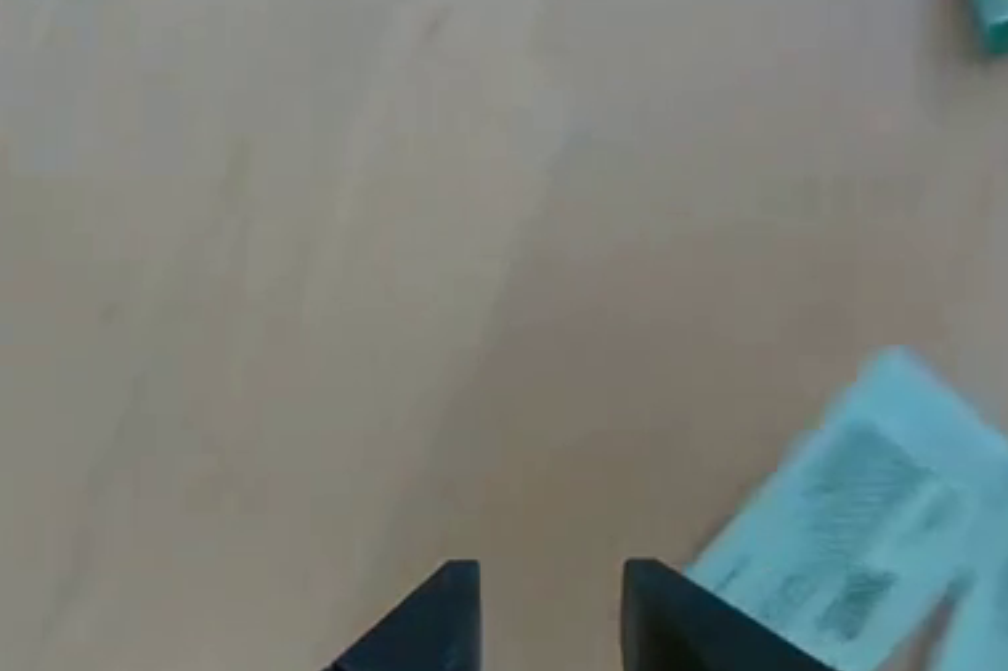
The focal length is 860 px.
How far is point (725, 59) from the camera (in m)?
0.131
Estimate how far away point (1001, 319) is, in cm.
13.5
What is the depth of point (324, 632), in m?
0.141
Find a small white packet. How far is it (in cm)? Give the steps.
Pixel: (836, 560)
Edge pixels: (788, 455), (944, 591)
Size in the image = sqrt((944 - 788)^2 + (591 - 455)^2) = 207 px
Real size ≈ 3.5 cm
Depth = focal length * real size / size in the image = 860 * 3.5 / 207 = 14.5 cm
